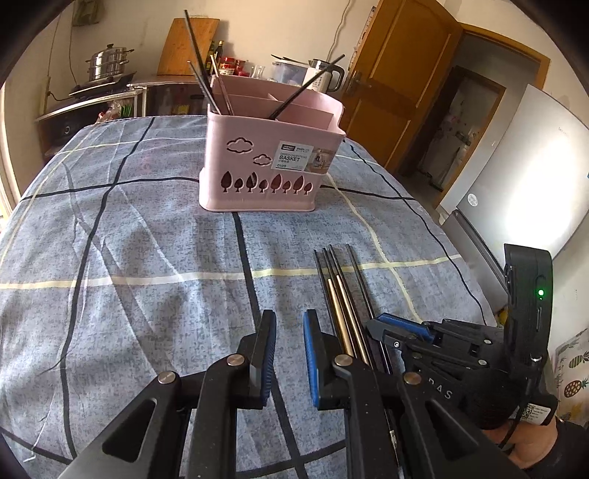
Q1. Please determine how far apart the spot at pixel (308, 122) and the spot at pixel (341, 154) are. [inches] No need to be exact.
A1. Approximately 10 in.

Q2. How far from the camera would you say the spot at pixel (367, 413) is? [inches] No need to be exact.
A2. Approximately 2 in.

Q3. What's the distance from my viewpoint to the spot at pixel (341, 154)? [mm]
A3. Approximately 470 mm.

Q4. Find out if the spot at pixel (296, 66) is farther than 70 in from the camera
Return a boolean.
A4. False

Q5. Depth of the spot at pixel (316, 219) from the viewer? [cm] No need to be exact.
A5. Approximately 28 cm.

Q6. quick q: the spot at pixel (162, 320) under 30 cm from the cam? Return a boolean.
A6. True

